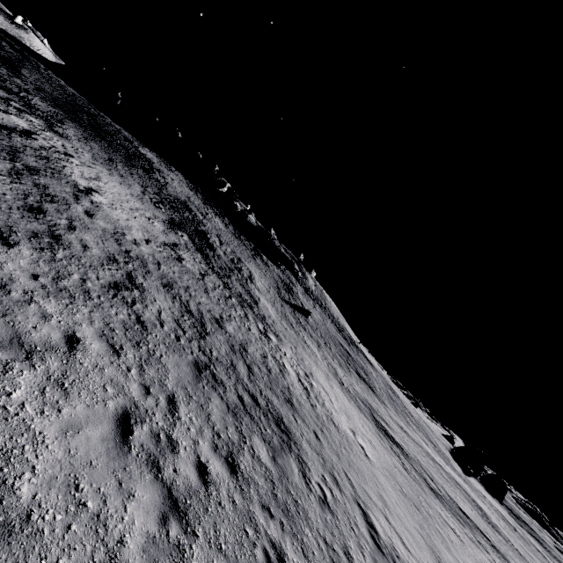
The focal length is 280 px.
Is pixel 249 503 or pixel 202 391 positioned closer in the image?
pixel 249 503

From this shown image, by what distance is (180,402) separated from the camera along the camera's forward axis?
24.6ft

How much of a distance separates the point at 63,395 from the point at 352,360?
46.6m

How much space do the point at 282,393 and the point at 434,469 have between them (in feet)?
91.8

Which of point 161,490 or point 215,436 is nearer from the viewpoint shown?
point 161,490

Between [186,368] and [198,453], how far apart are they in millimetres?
3111

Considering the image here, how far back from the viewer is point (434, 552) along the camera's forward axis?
1251cm

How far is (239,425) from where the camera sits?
28.7 ft

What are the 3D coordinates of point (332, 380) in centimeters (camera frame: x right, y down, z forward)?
(480, 939, 2672)

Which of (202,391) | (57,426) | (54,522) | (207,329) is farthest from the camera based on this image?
(207,329)

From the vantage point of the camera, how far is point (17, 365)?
489cm

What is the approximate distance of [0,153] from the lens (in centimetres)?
1169

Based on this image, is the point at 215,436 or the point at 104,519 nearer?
the point at 104,519

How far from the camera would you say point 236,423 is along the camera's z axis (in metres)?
8.69

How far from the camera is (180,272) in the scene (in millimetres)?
17578

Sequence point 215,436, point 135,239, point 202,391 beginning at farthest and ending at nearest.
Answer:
point 135,239
point 202,391
point 215,436

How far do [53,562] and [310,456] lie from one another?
8.97 metres

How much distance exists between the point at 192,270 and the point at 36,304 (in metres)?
13.4

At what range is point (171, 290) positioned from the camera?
14.0 m

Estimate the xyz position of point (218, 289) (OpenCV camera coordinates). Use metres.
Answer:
(-4.66, 0.62, 20.86)

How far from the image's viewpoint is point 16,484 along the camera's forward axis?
358cm

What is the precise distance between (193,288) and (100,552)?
45.0ft

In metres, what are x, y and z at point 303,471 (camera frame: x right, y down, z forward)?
(0.72, 6.33, 9.36)
